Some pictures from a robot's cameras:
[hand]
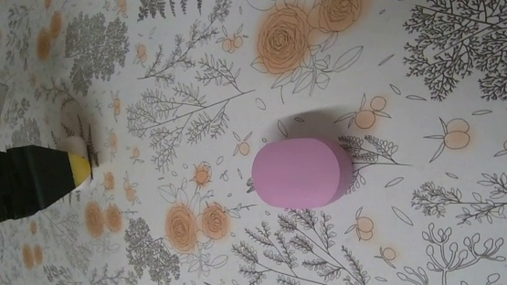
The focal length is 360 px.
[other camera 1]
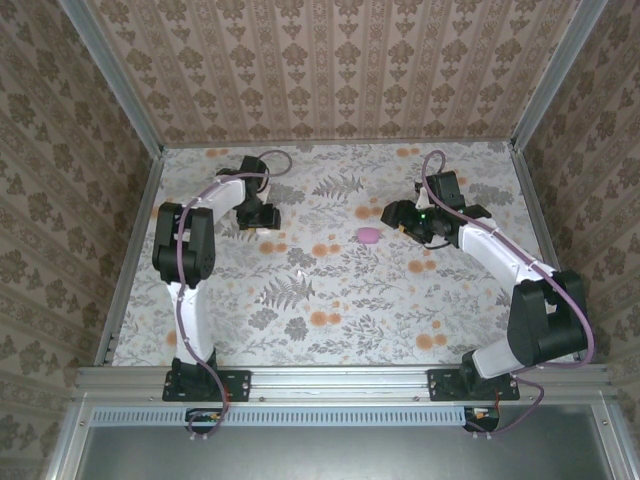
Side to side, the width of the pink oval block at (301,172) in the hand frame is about 40mm.
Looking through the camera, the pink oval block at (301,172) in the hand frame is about 201mm away.
